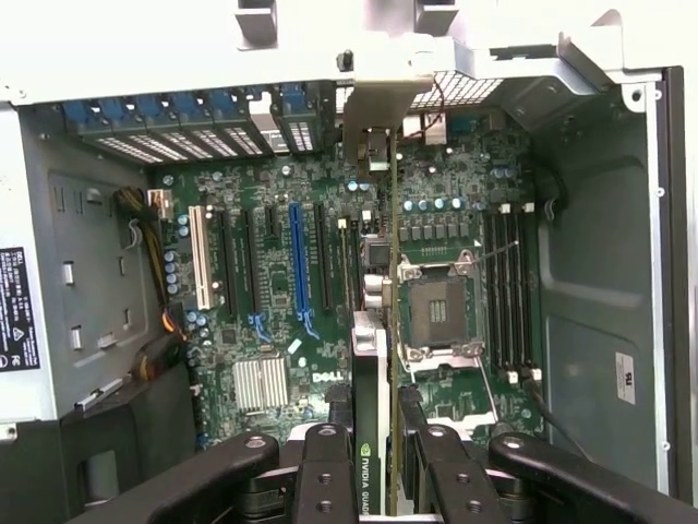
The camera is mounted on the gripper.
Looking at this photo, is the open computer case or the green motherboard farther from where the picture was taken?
green motherboard
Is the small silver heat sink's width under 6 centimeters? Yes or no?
Yes
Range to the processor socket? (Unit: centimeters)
37.0
